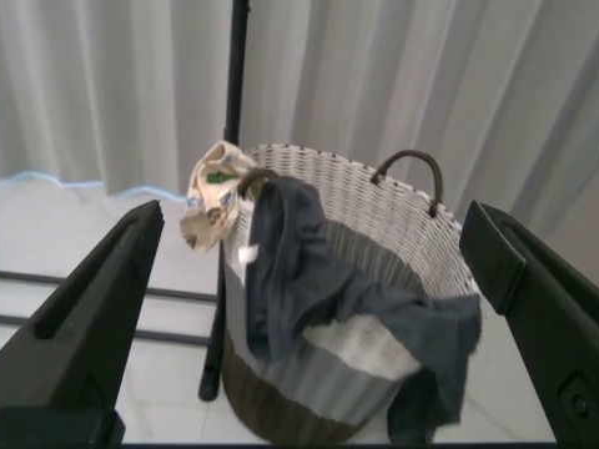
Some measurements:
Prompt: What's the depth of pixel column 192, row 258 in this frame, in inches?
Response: about 45.9 inches

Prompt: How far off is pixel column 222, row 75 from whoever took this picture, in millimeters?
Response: about 1211 millimeters

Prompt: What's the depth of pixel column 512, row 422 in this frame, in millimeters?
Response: about 884 millimeters

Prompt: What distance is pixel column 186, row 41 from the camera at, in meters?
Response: about 1.162 meters

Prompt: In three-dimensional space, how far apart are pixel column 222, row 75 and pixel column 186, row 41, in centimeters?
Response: about 13.8 centimeters

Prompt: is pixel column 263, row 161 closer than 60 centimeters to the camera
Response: no

